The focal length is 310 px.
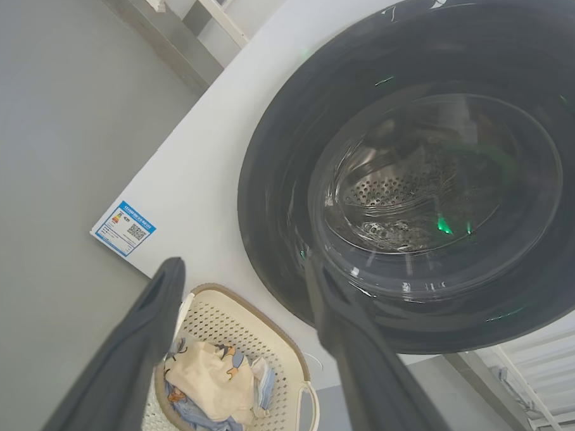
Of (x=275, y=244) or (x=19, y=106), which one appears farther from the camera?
(x=19, y=106)

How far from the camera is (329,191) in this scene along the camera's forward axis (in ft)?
1.427

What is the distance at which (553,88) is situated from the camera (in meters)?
0.311

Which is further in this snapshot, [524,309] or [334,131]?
[524,309]

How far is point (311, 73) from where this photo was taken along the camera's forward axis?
31.3 cm

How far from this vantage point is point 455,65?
31.4cm

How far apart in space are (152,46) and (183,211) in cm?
74.0

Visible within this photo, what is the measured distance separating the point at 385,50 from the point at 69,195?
0.535 m

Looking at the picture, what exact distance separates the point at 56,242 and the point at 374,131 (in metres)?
0.494

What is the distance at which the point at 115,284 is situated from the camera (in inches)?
19.81

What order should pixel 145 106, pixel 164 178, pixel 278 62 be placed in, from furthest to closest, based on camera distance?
1. pixel 145 106
2. pixel 164 178
3. pixel 278 62

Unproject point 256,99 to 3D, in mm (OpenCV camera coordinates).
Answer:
(-34, -132, 351)

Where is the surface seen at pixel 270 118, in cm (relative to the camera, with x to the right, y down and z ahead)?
(-1.8, -10.7, 33.9)

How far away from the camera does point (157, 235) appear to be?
47.4cm

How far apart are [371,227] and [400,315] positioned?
0.138m

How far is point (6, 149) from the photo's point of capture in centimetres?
46.0

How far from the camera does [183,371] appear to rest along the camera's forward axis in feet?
1.447

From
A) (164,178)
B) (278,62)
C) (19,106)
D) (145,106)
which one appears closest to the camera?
(278,62)

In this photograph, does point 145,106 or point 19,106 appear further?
point 145,106

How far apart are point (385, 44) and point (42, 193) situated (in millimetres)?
544

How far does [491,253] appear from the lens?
457mm

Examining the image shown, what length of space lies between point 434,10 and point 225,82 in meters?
0.212

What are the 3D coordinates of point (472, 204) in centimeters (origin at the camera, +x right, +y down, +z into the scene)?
(24.6, -1.6, 44.2)
